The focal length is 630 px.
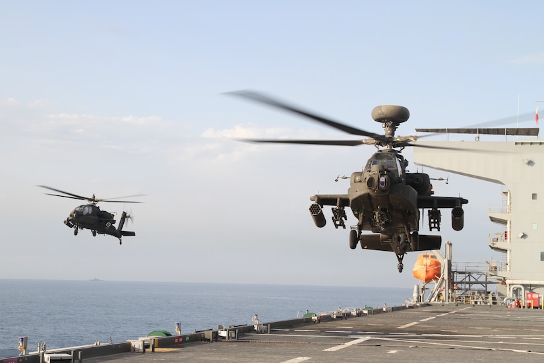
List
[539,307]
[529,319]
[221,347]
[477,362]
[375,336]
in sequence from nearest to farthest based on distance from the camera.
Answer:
[477,362] → [221,347] → [375,336] → [529,319] → [539,307]

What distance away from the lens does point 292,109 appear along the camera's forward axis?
22.1 metres

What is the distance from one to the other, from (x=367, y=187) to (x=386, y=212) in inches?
77.7

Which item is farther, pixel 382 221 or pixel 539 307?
pixel 539 307

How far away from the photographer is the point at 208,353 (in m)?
25.1

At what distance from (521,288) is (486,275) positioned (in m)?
8.49

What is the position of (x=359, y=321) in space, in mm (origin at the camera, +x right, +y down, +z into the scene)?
(6290, 10125, 45531)

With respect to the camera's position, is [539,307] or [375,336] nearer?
[375,336]

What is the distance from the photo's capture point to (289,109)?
2189 cm

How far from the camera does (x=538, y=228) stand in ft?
223

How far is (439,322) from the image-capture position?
1802 inches

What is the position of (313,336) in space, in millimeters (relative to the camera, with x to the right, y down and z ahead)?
(2207, 8213, 33469)

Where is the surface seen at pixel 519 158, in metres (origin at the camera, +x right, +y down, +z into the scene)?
(27.27, -2.51, 69.50)

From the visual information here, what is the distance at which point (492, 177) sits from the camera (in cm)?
6975

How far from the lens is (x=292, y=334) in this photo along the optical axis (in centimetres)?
3425

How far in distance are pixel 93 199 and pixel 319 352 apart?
36044 mm

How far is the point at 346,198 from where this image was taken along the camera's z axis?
3069cm

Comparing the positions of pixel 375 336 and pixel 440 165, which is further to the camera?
pixel 440 165

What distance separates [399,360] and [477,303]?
59335 millimetres

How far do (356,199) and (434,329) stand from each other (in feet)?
50.6

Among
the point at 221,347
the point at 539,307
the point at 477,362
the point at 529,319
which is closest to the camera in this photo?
the point at 477,362

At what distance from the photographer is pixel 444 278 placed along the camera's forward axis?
79.4 m

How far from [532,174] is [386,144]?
45.7 m
